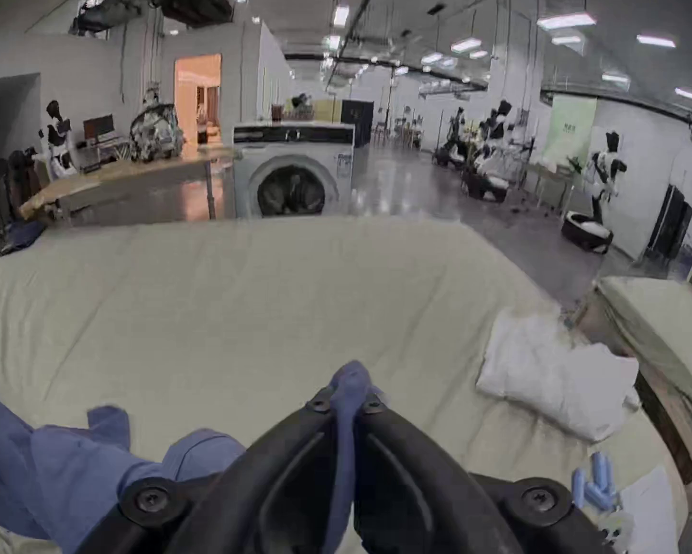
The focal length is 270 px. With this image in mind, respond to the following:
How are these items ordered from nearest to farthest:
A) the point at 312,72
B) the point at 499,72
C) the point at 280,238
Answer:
the point at 280,238
the point at 499,72
the point at 312,72

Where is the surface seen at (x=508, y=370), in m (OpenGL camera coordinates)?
(0.243, -0.141, -0.348)

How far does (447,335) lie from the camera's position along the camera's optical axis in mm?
452

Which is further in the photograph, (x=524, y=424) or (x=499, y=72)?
(x=499, y=72)

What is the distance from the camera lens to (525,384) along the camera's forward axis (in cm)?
32.3

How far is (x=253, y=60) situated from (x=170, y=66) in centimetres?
196.6

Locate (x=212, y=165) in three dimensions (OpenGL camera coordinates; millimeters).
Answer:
(-659, 545, -1166)

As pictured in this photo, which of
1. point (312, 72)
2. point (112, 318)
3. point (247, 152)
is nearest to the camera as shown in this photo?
point (112, 318)

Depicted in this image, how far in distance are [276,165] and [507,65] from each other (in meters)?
6.331

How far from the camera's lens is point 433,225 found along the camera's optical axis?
0.887 metres

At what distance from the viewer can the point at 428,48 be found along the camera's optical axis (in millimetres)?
5627

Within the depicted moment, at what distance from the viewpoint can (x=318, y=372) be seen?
0.374 m

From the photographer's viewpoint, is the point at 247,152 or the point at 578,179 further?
the point at 578,179

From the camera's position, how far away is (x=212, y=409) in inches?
11.98

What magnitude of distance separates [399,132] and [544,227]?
200.24 inches

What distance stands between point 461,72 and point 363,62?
285.1 centimetres

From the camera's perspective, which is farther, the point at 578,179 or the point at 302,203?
the point at 578,179

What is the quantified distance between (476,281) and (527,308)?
0.458ft

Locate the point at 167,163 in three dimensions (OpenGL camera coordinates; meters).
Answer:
(-0.720, 0.453, -0.878)

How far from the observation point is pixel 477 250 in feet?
2.457

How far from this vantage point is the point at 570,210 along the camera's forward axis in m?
3.391

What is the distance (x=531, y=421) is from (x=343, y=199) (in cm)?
125.7

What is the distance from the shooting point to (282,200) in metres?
1.358
